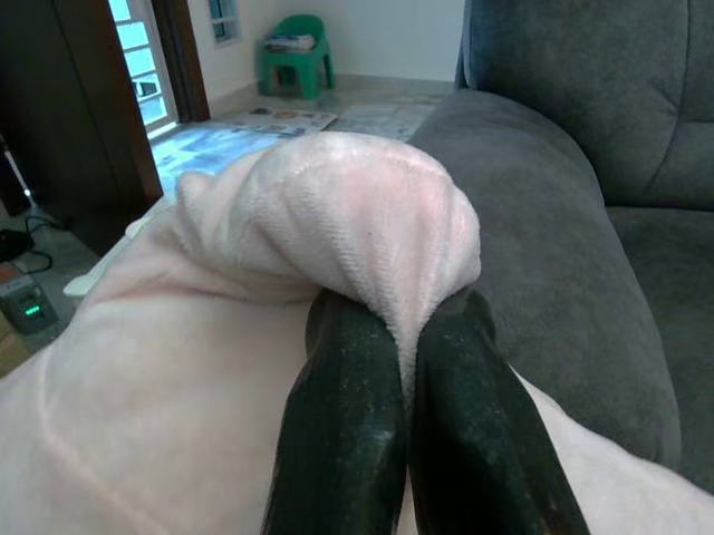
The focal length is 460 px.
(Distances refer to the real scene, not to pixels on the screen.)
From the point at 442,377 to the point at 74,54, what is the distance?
3.301 feet

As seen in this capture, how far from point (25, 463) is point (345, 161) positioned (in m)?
0.110

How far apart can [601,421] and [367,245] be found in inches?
9.46

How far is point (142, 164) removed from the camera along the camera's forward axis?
846mm

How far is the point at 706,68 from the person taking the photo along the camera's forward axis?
0.581m

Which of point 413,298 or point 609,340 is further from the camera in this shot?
point 609,340

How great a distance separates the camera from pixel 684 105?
0.598 meters

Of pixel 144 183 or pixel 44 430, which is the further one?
pixel 144 183

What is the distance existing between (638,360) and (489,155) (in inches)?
9.42

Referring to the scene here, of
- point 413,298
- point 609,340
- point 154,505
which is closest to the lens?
point 413,298

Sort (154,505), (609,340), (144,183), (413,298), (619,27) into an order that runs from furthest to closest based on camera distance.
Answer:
1. (144,183)
2. (619,27)
3. (609,340)
4. (154,505)
5. (413,298)

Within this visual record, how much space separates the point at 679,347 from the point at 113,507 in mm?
460

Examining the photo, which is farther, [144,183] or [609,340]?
[144,183]

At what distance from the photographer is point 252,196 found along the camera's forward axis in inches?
3.23

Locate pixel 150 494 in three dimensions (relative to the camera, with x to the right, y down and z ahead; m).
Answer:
(-0.050, 0.054, 0.107)

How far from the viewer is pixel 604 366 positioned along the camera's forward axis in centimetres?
26.1

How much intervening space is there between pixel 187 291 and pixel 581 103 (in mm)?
650

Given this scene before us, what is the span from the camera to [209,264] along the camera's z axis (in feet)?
0.365

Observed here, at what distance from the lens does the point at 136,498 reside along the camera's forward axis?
0.350 feet

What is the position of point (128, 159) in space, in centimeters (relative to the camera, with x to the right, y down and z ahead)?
(-43.5, -20.4, 84.6)

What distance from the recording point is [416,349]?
6.6 centimetres

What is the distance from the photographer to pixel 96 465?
109mm

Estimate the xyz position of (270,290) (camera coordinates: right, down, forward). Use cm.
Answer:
(-2.1, 0.5, 10.5)
